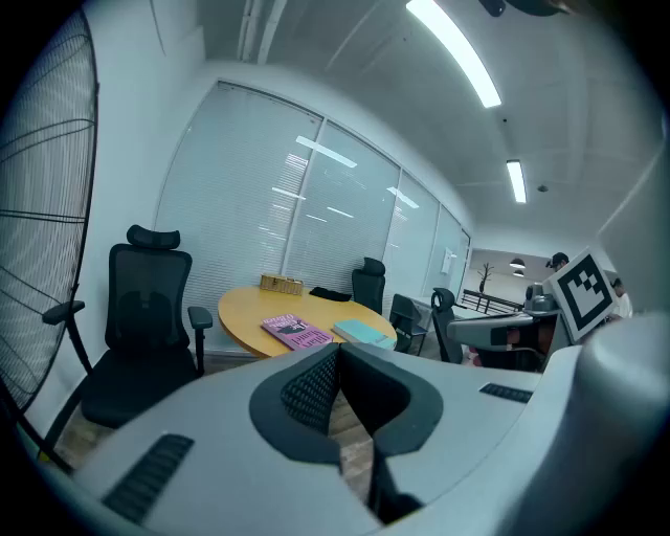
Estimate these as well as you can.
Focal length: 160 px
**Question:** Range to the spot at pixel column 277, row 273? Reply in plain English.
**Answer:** The z-distance from the camera to the spot at pixel column 277, row 273 is 124.4 centimeters.

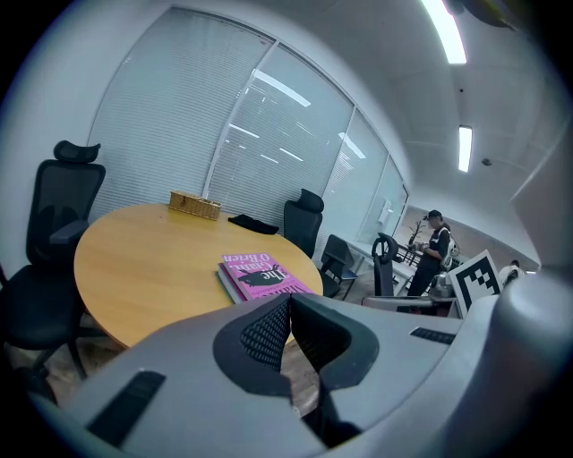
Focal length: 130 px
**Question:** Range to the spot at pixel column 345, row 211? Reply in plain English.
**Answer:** The z-distance from the camera to the spot at pixel column 345, row 211 is 167.2 centimeters.

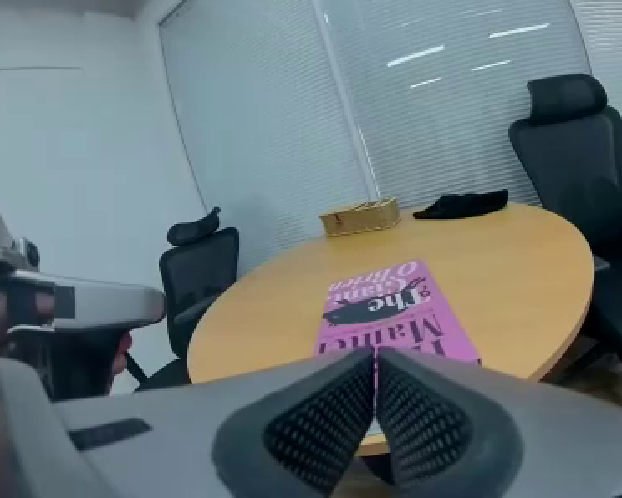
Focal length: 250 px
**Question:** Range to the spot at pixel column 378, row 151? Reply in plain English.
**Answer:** The z-distance from the camera to the spot at pixel column 378, row 151 is 99.4 centimeters.

